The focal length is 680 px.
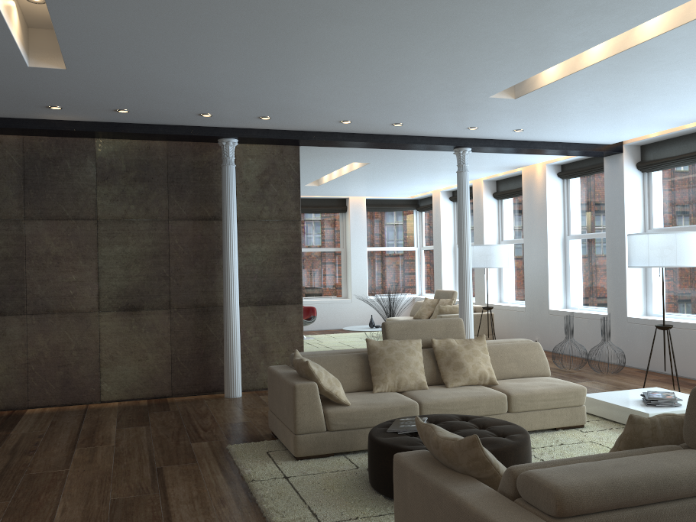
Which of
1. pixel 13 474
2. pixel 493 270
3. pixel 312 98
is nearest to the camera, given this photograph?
pixel 13 474

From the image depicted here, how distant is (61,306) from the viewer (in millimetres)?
7336

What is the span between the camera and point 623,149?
9101 mm

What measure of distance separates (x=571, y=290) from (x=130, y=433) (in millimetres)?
7334

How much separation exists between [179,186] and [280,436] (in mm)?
3498

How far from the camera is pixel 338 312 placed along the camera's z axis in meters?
15.4

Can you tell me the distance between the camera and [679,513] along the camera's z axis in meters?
2.38

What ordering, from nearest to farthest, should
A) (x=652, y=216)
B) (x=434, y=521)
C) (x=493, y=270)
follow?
1. (x=434, y=521)
2. (x=652, y=216)
3. (x=493, y=270)

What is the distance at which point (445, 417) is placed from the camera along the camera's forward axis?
477 cm

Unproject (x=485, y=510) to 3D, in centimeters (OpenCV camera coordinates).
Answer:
(48, 87, 235)

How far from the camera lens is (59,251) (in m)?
7.34

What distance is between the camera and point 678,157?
27.6ft

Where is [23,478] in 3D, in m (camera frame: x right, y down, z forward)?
(-2.29, 1.53, 4.81)

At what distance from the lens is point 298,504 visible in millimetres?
4088

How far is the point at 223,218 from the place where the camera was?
763 cm

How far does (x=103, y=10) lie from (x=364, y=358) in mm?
3326

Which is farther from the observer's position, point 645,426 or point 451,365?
point 451,365

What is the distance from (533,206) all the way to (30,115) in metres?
7.64

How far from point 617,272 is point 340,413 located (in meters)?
5.70

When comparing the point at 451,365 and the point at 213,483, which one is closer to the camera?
the point at 213,483

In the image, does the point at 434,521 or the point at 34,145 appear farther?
the point at 34,145

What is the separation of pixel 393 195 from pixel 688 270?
7.61 metres

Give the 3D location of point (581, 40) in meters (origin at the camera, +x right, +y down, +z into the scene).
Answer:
(1.65, -1.55, 4.75)
